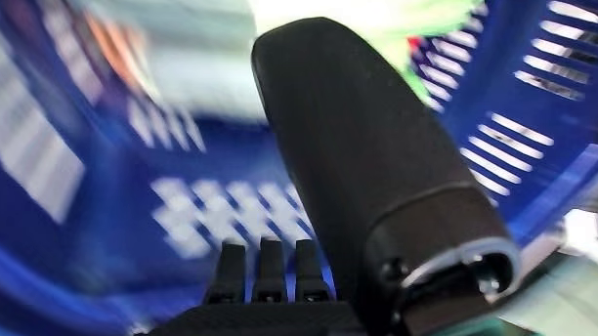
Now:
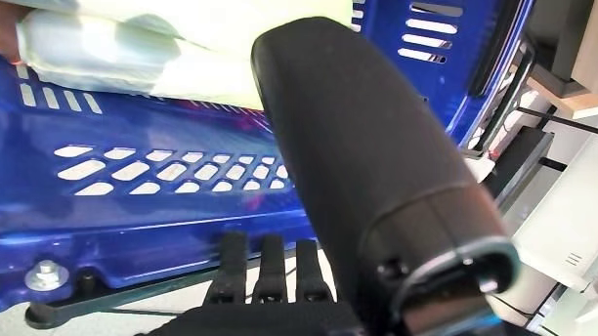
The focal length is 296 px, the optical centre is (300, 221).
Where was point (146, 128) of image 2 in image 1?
[233, 166]
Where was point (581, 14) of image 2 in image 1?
out of view
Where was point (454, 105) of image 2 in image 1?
[580, 151]
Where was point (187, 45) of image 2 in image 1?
hidden
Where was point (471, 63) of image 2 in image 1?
out of view
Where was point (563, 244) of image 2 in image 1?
out of view
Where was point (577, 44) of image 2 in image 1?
out of view
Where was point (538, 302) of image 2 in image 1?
out of view
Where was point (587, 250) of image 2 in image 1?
out of view
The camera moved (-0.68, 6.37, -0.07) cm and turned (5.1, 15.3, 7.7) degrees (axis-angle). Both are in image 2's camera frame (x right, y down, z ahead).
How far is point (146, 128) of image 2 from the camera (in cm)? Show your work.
In image 1: (233, 166)
Lens distortion: small
Corrected for the turn = (233, 166) rotated by (-5.1, -15.3, -7.7) degrees = (138, 205)
Disparity in y = 205 − 128 = 77 px
Pixels from centre = 205 − 221 = -16 px
Depth = (focal length × move down − pixels from centre × move ahead) / disparity = (296 × 6.37 − (-16) × (-0.07)) / 77 = (1885.52 − 1.12) / 77 = 1884.4 / 77 = 24.5 cm
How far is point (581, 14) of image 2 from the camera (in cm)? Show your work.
In image 1: out of view, so can't triangulate
Estimated depth ≈ 30.8 cm
